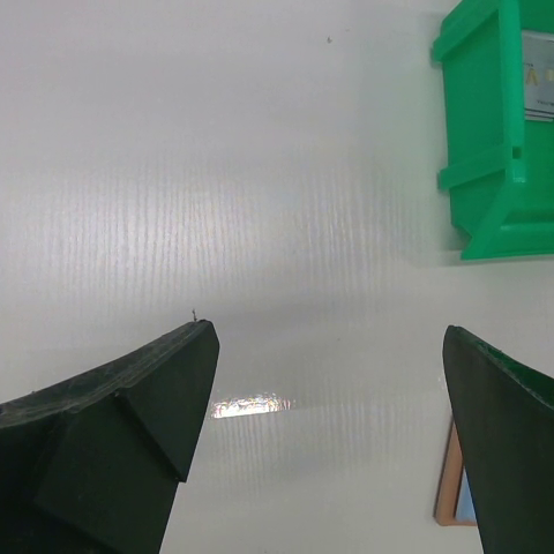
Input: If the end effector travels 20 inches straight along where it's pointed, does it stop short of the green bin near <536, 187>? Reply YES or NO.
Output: NO
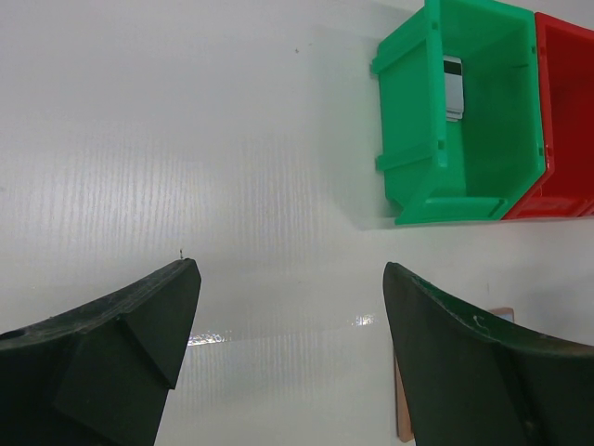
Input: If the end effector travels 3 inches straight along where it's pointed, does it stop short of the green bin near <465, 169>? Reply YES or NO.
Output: YES
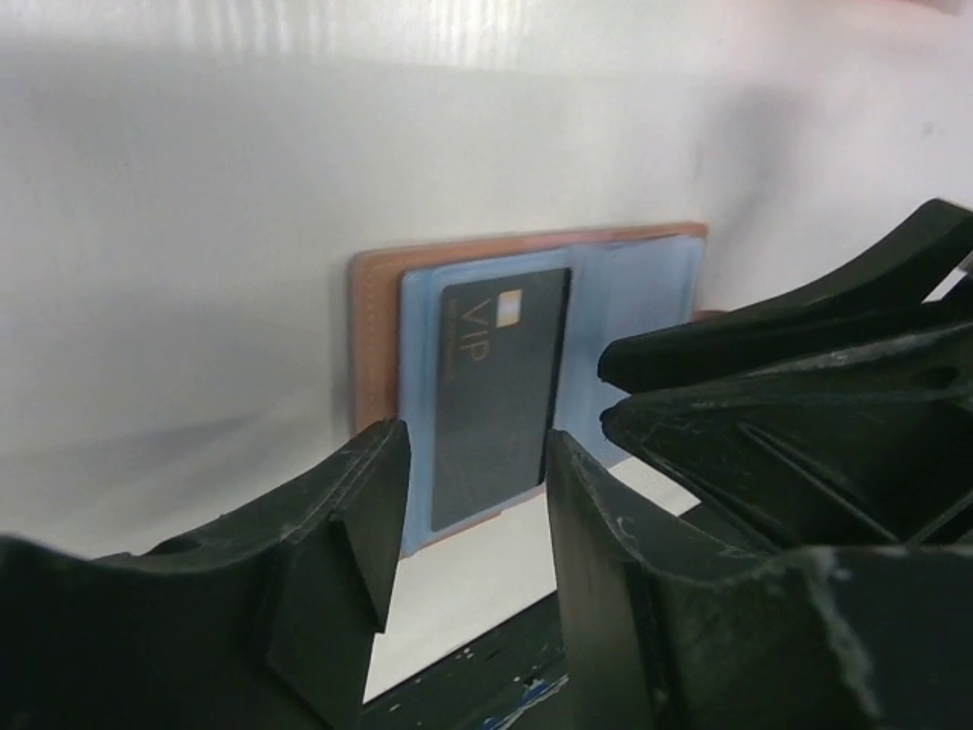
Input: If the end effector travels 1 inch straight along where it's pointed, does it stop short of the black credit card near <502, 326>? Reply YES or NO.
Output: YES
